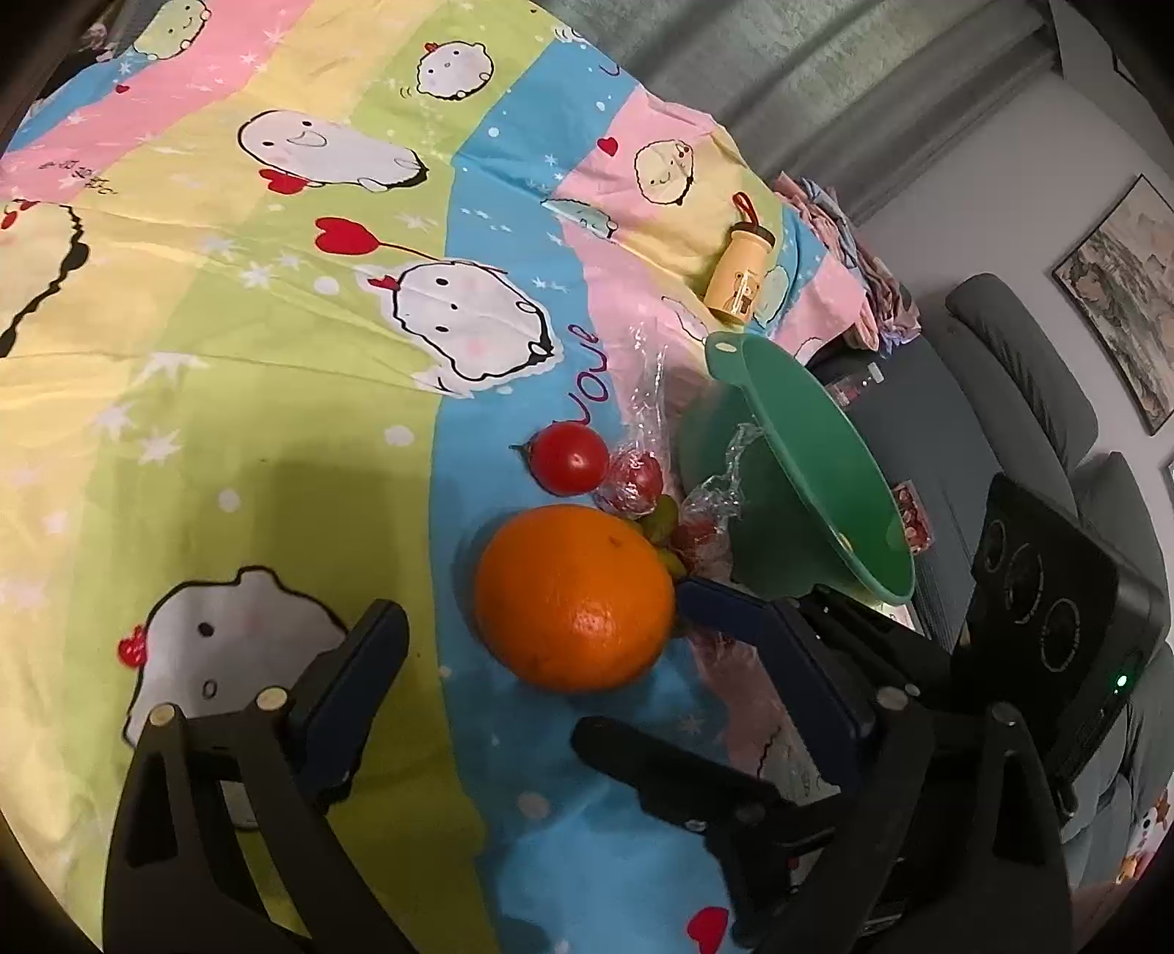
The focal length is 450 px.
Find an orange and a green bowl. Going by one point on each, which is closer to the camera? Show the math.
Orange: at (572, 594), depth ≈ 11.8 cm
Green bowl: at (821, 518), depth ≈ 18.6 cm
Comparison: 11.8 < 18.6
Answer: orange
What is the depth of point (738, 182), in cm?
51.3
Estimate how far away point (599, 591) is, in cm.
12.1
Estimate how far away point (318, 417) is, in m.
0.140
